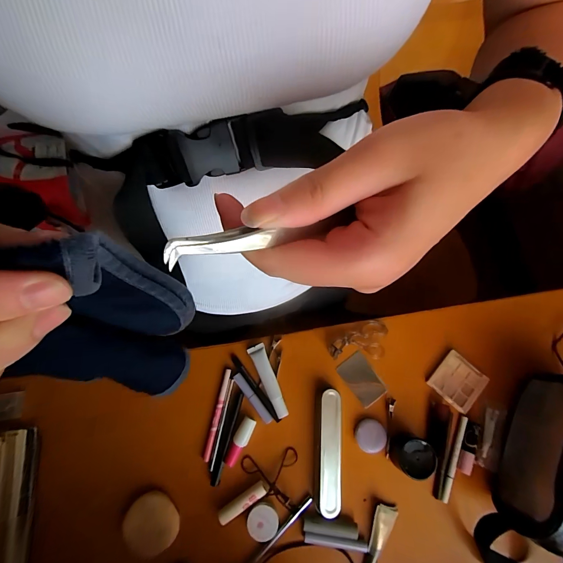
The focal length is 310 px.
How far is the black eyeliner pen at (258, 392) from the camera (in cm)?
49.4
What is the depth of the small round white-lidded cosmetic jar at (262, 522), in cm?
44.0
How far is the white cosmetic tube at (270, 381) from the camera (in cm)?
49.4
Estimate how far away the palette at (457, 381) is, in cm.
50.3
